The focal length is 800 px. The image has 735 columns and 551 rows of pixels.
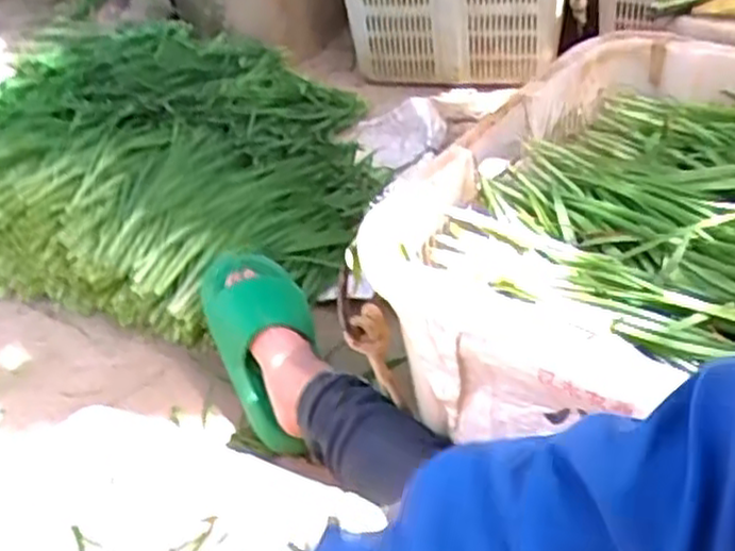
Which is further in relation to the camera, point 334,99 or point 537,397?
point 334,99

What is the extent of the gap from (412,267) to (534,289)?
0.306 feet

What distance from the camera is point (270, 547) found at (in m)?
0.659

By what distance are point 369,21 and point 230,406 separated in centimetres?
76.9

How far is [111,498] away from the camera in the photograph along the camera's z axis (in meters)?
0.708

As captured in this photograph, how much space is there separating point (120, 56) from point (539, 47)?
726 millimetres

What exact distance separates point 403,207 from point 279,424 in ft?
1.152

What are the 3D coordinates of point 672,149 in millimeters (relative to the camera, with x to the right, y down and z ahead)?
(288, -119, 751)

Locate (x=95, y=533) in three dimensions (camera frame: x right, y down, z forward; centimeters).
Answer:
(-22.9, 21.7, 68.2)

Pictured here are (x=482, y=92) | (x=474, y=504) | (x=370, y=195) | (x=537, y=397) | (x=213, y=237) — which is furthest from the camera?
(x=482, y=92)

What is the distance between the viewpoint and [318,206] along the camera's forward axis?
109.1 centimetres

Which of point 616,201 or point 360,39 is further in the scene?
point 360,39

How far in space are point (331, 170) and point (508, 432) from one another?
0.645 meters

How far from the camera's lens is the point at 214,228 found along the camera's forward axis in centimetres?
108.1

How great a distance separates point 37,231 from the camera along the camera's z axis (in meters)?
1.053

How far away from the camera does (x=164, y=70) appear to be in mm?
1180

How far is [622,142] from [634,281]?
21.4 centimetres

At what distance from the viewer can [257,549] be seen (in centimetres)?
65.8

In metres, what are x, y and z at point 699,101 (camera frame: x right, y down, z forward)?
(0.346, -0.182, 0.831)

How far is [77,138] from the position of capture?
109.5 centimetres

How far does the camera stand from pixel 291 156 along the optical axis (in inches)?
46.78

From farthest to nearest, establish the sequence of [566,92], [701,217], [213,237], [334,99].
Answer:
[334,99] → [213,237] → [566,92] → [701,217]

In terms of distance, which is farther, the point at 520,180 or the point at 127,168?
the point at 127,168
